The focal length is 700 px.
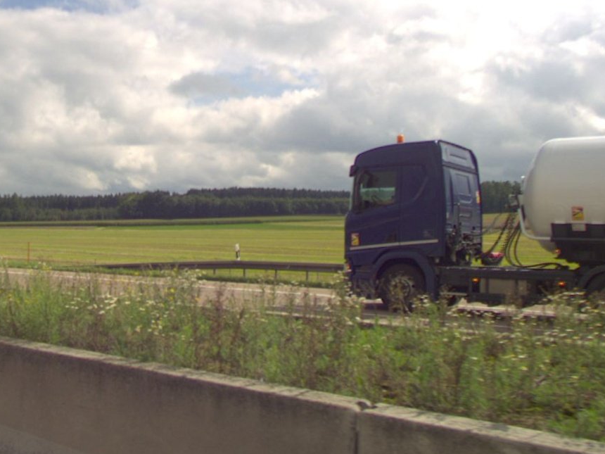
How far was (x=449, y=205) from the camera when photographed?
14.5 m

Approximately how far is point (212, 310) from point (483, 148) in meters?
5.96

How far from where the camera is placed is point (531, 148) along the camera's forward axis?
1380cm

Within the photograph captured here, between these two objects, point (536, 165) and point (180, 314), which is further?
point (536, 165)

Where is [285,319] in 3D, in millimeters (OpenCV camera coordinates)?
(-355, 1613, 12851)

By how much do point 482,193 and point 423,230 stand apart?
128 centimetres

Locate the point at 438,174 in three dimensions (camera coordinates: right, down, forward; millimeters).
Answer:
(2568, -1011, 14578)

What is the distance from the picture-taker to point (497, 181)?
46.0ft

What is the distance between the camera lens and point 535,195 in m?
13.7

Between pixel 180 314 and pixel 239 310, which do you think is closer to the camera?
pixel 180 314

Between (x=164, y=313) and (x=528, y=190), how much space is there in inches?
273

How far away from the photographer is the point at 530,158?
13.8 metres

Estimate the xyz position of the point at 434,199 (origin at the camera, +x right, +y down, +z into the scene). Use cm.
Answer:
(248, -53, 1455)

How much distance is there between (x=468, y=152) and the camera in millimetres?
14313

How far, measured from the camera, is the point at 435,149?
14.7 metres

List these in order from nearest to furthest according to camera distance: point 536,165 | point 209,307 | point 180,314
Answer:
point 180,314 → point 536,165 → point 209,307

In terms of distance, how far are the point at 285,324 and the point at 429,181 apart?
4.45 meters

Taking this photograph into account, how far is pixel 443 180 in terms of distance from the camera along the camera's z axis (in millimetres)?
14465

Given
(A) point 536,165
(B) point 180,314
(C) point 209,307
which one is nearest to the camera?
(B) point 180,314

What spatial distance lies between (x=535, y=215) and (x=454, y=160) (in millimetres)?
1784

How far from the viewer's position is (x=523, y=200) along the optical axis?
541 inches

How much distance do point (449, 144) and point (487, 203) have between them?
1.35 meters

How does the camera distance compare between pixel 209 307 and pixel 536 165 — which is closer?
pixel 536 165
